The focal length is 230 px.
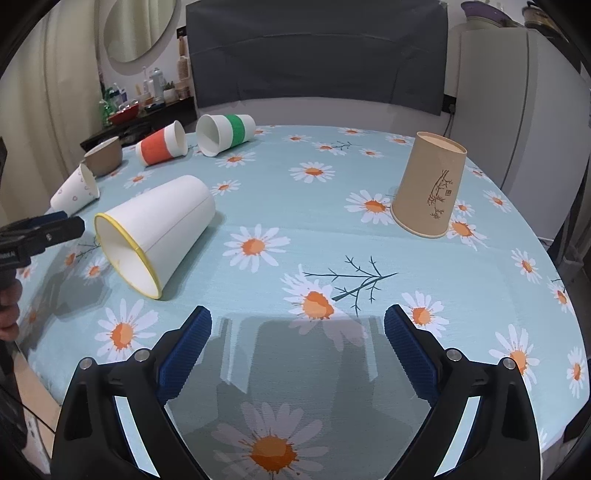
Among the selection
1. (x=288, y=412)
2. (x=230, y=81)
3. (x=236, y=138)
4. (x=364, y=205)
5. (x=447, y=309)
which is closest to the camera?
(x=288, y=412)

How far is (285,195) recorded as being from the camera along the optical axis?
0.24 meters

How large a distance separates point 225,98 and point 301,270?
3.457ft

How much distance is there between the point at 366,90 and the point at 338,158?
722mm

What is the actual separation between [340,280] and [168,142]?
363mm

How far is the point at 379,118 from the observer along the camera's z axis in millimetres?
836

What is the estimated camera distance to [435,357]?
0.215 ft

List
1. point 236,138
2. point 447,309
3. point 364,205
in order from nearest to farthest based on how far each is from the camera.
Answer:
point 447,309, point 364,205, point 236,138

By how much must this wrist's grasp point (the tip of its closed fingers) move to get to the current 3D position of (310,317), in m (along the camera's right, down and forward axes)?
(0.009, 0.010, 0.012)

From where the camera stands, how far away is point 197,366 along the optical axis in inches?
4.54

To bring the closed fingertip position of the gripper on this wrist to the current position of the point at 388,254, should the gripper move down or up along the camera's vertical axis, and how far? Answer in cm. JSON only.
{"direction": "up", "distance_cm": 2.9}

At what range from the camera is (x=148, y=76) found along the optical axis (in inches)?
29.29

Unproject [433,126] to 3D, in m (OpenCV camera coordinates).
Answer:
(0.637, -0.549, 0.790)

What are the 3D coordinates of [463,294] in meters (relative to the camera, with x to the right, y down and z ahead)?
(0.136, 0.039, 0.143)

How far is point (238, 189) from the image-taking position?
0.26 meters

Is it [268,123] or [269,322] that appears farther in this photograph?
[268,123]

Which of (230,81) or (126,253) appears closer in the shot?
(126,253)

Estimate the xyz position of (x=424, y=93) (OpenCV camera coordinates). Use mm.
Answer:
(564, -660, 697)

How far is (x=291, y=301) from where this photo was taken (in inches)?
5.90

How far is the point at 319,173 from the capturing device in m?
0.28

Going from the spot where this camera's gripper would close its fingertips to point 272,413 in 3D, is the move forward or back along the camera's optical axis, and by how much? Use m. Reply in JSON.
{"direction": "back", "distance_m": 0.032}

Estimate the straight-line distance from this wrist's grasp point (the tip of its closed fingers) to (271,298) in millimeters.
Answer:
28

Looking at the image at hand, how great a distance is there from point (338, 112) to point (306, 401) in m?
1.02

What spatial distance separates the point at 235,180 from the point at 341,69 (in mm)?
819

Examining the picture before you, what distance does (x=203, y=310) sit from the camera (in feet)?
0.34

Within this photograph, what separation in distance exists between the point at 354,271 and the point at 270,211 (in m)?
0.11

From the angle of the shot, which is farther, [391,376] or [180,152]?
[180,152]
